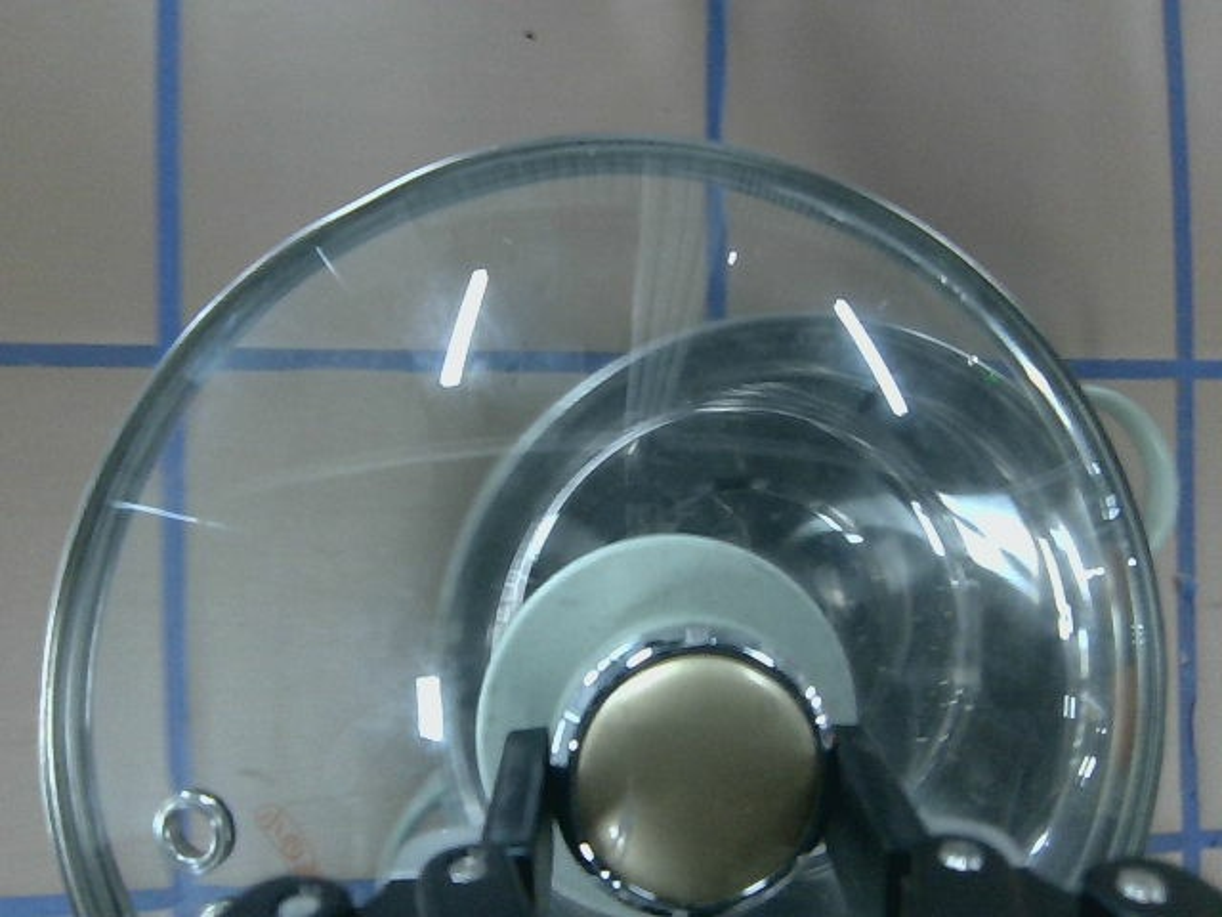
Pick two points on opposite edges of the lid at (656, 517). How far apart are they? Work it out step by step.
True size: about 23.4 cm
Edges: (73, 537), (1131, 501)
Size in the image = sqrt((1131 - 73)^2 + (537 - 501)^2) = 1059 px
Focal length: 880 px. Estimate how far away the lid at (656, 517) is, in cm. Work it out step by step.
Depth = focal length * true size / size in the image = 880 * 23.4 / 1059 = 19.4 cm
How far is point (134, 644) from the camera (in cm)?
34.9
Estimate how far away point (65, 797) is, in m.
0.185
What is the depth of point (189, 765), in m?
0.342
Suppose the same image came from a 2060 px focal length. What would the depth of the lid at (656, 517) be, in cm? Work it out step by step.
Depth = focal length * true size / size in the image = 2060 * 23.4 / 1059 = 45.5 cm
